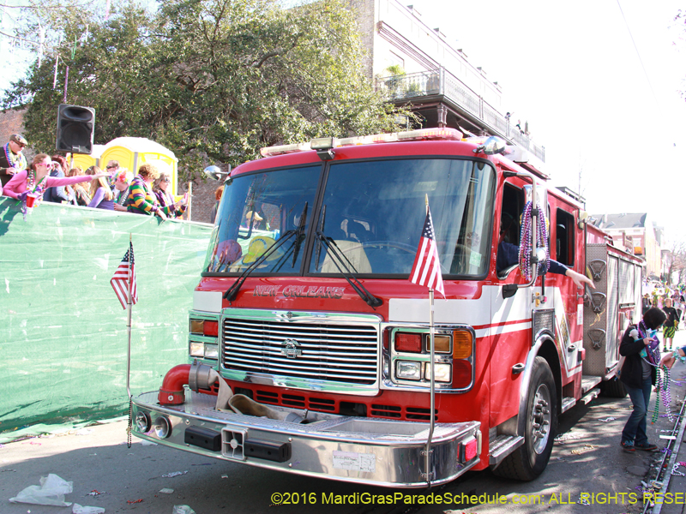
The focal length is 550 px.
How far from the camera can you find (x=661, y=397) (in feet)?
27.0

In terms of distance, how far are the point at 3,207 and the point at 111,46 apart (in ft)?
52.8

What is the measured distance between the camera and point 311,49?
63.0 ft

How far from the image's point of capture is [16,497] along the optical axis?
14.0 feet

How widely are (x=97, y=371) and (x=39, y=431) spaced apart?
82 centimetres

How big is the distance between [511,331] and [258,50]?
660 inches

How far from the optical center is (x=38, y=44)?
37.9 feet

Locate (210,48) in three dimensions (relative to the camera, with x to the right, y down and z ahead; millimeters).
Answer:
(-4494, -7088, 18848)

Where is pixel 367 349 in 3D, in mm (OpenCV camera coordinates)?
(161, 605, 3633)

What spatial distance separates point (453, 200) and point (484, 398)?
4.44 feet

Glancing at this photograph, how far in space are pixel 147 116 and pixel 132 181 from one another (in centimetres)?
1331

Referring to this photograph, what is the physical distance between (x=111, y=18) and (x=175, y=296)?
17155 mm

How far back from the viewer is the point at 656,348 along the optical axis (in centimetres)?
589

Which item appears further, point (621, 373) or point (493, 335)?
point (621, 373)

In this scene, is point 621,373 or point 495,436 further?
point 621,373

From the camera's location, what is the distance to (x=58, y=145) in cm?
800

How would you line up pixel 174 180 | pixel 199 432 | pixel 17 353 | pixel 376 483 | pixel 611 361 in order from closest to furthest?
pixel 376 483 < pixel 199 432 < pixel 17 353 < pixel 611 361 < pixel 174 180

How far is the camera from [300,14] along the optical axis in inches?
772

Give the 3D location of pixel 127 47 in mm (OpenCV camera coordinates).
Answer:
(-7318, -7117, 18879)

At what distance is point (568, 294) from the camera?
5.83 meters

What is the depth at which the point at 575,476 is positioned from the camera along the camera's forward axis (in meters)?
4.97

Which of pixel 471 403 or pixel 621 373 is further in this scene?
pixel 621 373

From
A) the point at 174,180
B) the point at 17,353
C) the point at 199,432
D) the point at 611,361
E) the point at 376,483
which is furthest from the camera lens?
the point at 174,180
